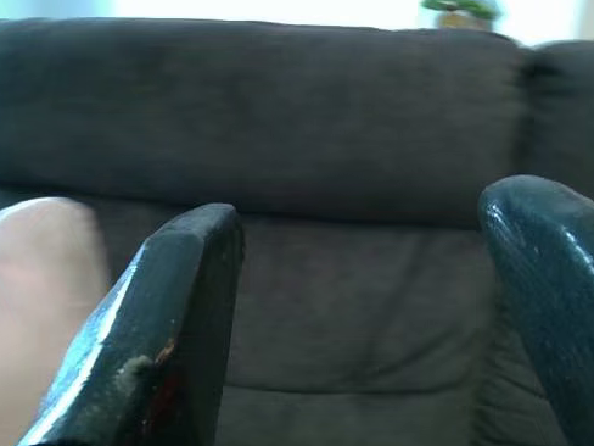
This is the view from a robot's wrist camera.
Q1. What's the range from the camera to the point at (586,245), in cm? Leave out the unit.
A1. 6.6

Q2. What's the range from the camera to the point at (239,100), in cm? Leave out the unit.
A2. 52.9

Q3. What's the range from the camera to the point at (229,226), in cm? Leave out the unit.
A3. 8.5

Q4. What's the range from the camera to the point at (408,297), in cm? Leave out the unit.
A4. 55.0

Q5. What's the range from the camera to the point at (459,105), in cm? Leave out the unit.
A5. 51.2

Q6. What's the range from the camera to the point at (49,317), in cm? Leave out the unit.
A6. 38.2

